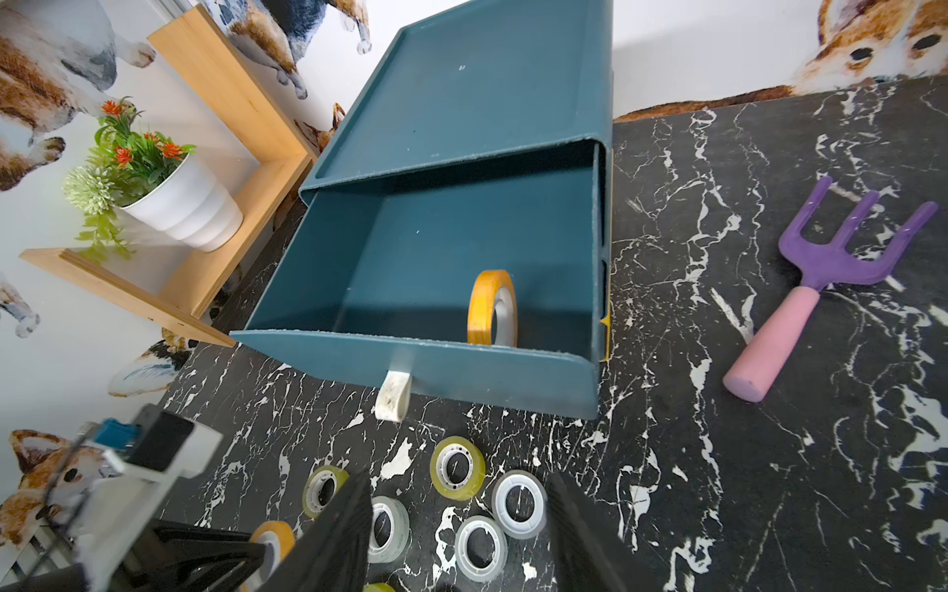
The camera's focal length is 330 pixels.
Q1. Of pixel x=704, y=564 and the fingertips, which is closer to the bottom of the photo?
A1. pixel x=704, y=564

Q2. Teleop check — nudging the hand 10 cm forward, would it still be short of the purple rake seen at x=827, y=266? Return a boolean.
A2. true

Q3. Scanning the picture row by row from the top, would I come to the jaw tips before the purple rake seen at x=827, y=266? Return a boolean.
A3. false

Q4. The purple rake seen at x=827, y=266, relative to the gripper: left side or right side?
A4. right

